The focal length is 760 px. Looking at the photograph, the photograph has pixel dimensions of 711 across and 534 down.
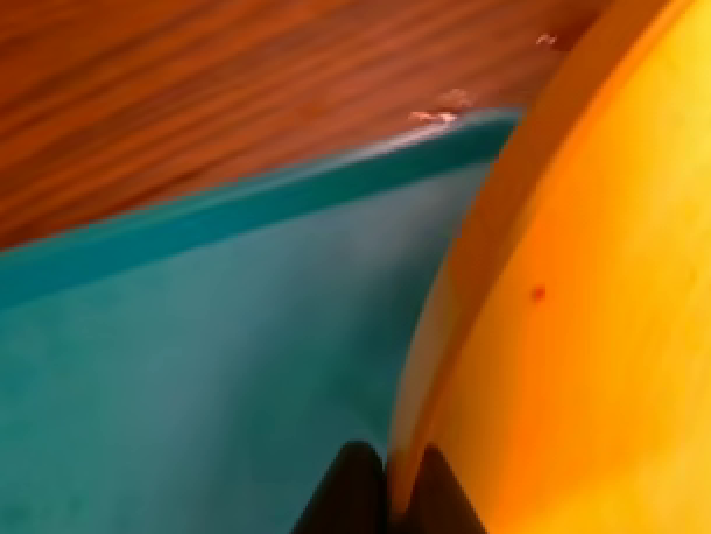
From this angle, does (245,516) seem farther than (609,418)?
Yes

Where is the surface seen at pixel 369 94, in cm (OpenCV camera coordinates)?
(0.5, -6.1, 26.2)

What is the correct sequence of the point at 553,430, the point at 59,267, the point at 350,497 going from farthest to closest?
1. the point at 59,267
2. the point at 553,430
3. the point at 350,497

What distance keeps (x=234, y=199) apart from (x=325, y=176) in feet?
0.10

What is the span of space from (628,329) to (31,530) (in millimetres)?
227

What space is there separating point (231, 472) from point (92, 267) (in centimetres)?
8.2

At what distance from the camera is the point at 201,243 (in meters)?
0.26

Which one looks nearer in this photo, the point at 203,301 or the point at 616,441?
the point at 616,441

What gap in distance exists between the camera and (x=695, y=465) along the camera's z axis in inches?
4.43

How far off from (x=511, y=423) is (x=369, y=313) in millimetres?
163

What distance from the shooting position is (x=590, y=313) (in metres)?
0.09

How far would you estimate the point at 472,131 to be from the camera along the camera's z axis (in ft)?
0.85

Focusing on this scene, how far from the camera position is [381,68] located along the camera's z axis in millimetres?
262

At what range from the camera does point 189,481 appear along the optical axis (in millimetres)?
258

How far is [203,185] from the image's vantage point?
10.31 inches

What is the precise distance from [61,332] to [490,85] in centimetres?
16.9

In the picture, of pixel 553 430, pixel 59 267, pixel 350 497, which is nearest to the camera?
pixel 350 497

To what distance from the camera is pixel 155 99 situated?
0.860ft

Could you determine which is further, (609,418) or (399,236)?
(399,236)

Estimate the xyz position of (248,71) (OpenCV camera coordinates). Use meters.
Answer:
(-0.037, -0.069, 0.262)

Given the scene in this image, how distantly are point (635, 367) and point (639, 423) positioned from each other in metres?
0.01

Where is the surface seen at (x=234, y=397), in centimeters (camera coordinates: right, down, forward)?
(-4.0, 4.3, 25.9)

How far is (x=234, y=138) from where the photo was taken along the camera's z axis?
262 millimetres
